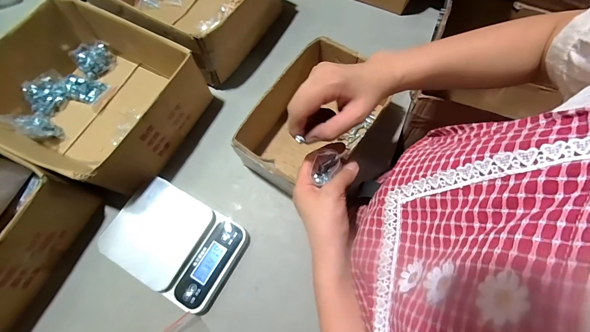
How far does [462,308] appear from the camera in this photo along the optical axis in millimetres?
174

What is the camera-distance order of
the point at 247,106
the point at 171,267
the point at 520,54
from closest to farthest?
the point at 520,54, the point at 171,267, the point at 247,106

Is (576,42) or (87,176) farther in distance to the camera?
(87,176)

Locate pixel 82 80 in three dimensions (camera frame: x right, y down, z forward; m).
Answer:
(-0.417, -0.168, 0.565)

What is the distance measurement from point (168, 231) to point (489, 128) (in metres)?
0.443

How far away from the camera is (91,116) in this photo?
56.8 centimetres

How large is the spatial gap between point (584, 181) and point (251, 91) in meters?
0.510

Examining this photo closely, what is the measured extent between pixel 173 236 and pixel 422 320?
1.250 ft

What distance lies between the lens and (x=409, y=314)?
0.211 metres

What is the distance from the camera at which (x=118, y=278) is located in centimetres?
46.2

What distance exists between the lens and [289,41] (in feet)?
2.063

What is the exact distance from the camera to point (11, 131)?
0.504 m

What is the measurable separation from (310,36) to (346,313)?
22.25 inches

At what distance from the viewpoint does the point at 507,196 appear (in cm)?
18.8

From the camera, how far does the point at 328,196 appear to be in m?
0.317

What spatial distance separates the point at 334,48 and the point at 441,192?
0.362m

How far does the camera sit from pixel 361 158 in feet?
1.696

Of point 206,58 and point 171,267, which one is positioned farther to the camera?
point 206,58

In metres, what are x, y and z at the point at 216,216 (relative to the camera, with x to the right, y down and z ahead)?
(-0.128, 0.083, 0.470)

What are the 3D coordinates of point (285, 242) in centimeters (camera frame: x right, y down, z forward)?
(-1.6, 12.5, 47.3)

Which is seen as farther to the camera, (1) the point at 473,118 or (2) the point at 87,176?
(1) the point at 473,118

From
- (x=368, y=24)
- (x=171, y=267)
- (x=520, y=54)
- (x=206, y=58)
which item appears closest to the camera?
(x=520, y=54)

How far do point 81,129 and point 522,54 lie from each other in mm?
718
